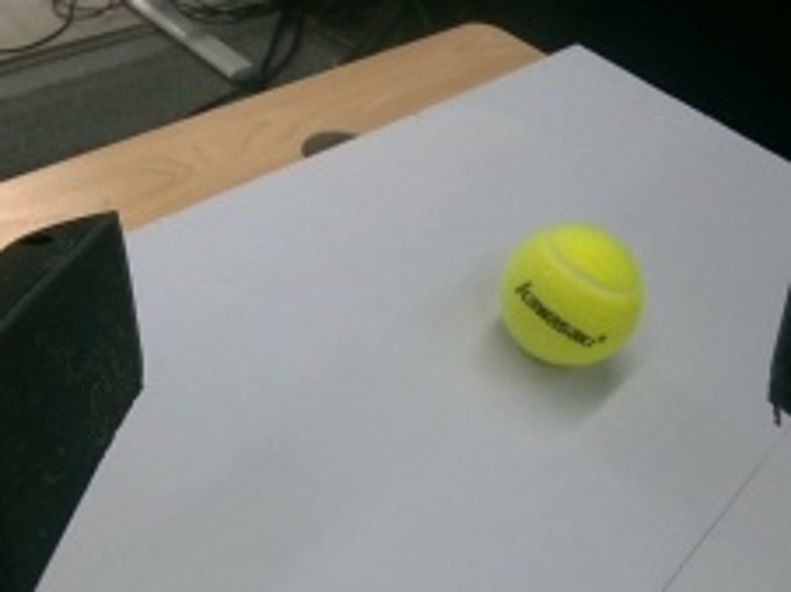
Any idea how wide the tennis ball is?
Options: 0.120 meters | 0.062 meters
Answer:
0.062 meters
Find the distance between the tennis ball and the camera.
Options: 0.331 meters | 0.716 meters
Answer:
0.331 meters
